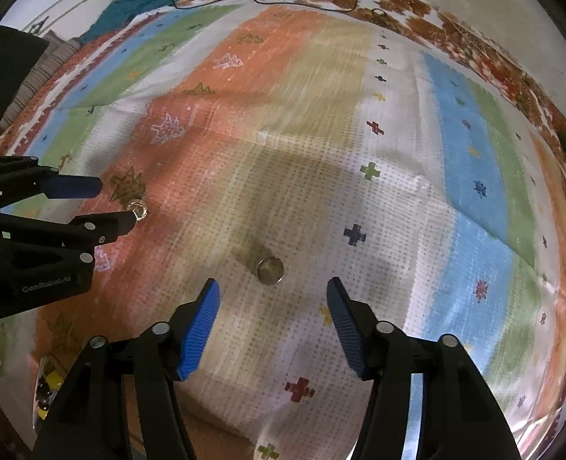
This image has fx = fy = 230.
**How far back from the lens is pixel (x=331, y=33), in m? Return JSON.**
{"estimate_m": 0.268}

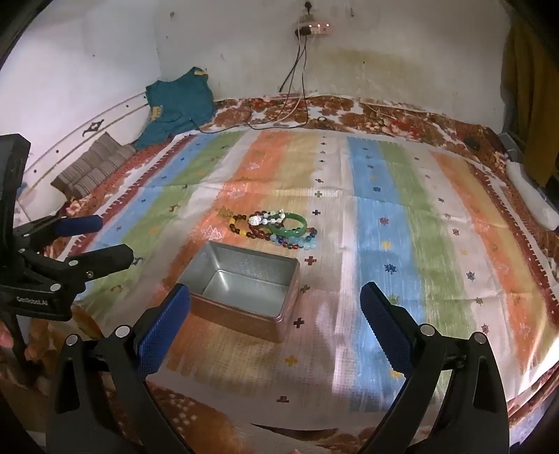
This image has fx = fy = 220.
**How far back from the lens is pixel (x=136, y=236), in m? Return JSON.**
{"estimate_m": 0.406}

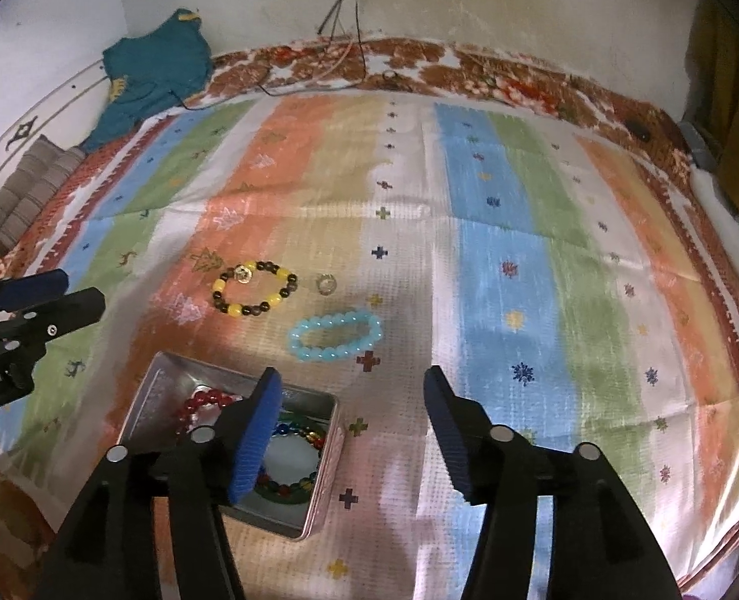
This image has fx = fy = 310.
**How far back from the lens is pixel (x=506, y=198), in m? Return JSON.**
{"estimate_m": 0.375}

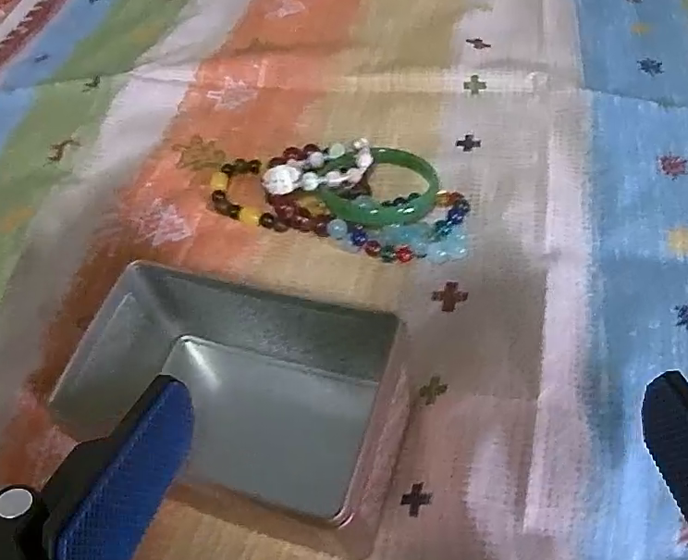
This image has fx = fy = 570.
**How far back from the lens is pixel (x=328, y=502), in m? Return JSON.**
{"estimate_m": 0.250}

